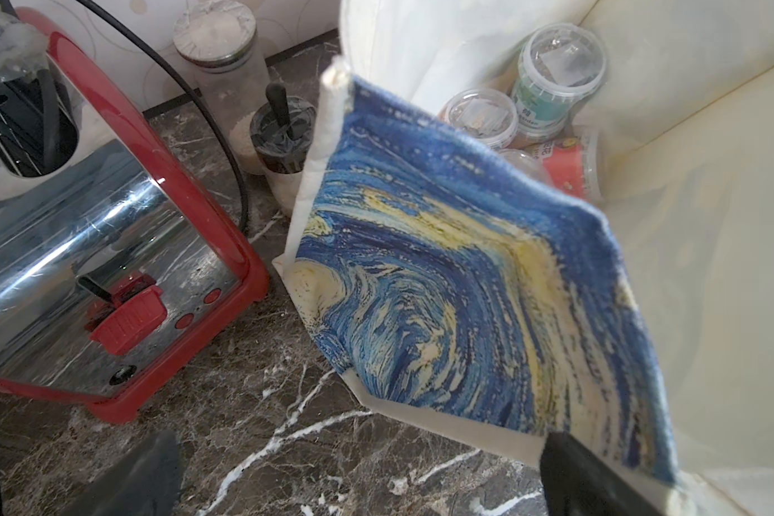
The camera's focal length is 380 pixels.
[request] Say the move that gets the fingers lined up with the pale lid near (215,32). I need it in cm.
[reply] 12 cm to the left, 9 cm up
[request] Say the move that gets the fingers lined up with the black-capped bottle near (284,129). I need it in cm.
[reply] 6 cm to the left, 2 cm up
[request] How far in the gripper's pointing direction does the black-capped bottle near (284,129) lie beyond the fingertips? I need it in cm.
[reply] 25 cm
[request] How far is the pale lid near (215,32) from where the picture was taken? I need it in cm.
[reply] 31 cm
